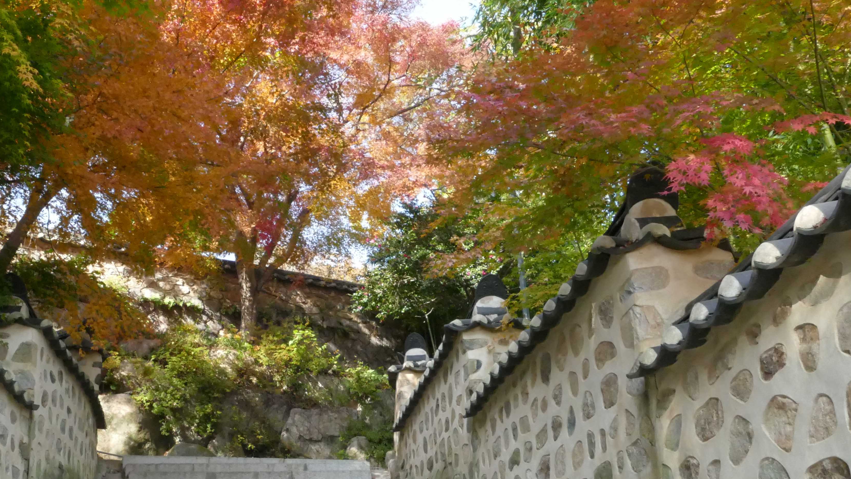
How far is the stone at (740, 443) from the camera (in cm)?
333.5
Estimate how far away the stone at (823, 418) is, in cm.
280.2
